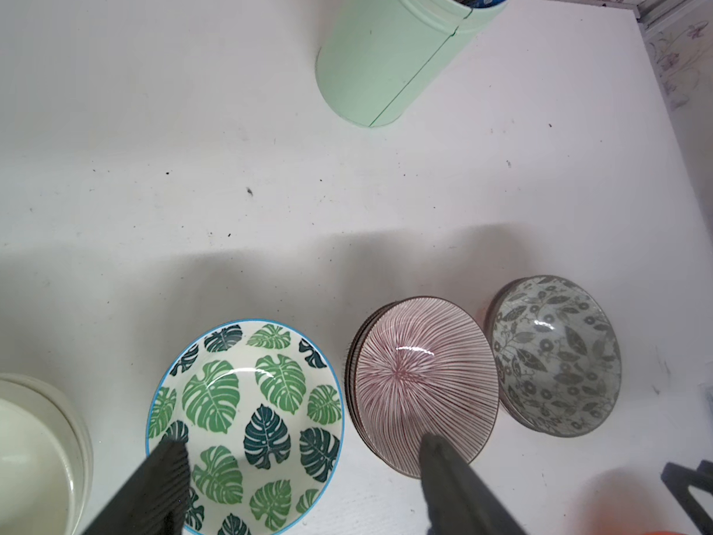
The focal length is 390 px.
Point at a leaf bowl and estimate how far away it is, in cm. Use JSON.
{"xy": [232, 391], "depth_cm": 28.5}
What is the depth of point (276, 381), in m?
0.294
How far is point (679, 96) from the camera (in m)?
0.612
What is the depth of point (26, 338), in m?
0.278
